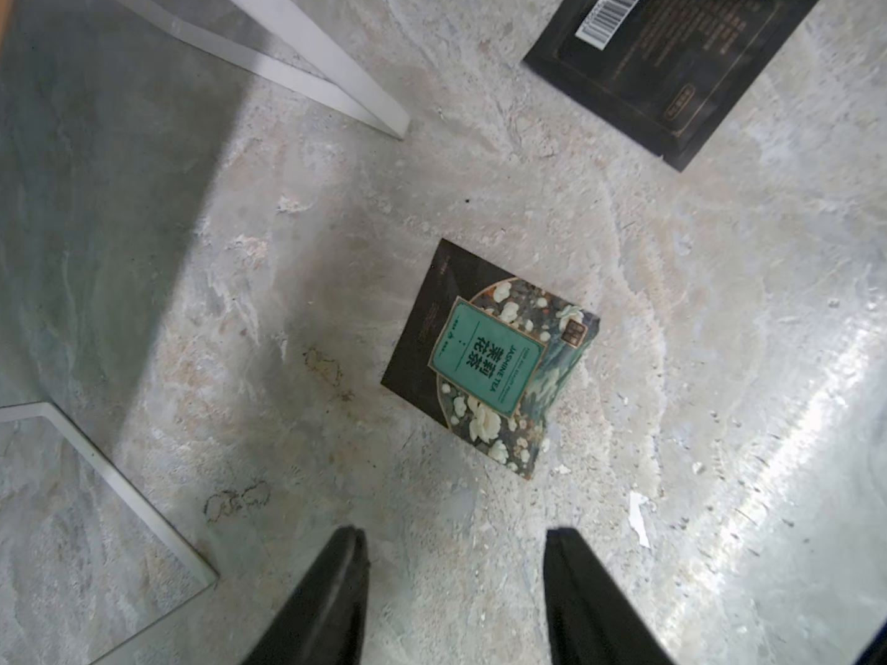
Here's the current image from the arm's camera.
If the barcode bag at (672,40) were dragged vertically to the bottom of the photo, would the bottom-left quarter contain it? No.
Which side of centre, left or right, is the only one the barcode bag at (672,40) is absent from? Left.
